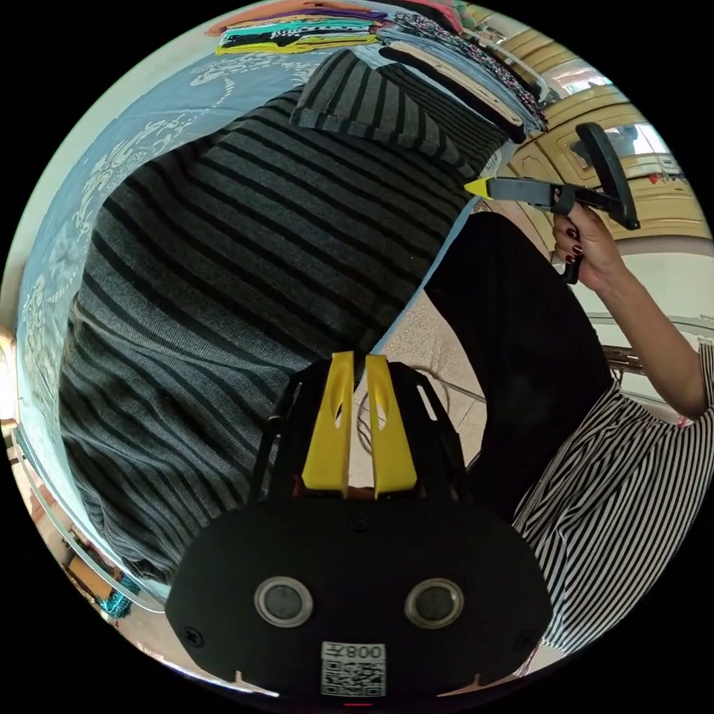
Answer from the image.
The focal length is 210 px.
(1) Tell me the distance from the viewpoint to point <460, 417>.
A) 114 cm
B) 53 cm
C) 168 cm
D) 78 cm
Solution: A
(2) Tell me the distance from the viewpoint to point <423, 531>. Use centimeters. No need to be exact.
Solution: 4 cm.
(3) Tell me the distance from the viewpoint to point <181, 416>.
A) 85 cm
B) 19 cm
C) 40 cm
Solution: B
(4) Tell me the distance from the viewpoint to point <200, 460>.
A) 56 cm
B) 94 cm
C) 33 cm
D) 20 cm
Solution: D
(5) Tell me the distance from the viewpoint to point <200, 428>.
A) 19 cm
B) 11 cm
Solution: A
(6) Tell me the distance from the viewpoint to point <388, 516>.
A) 5 cm
B) 8 cm
C) 3 cm
Solution: A
(7) From the camera, how far is point <373, 510>?
A) 5 cm
B) 8 cm
Solution: A
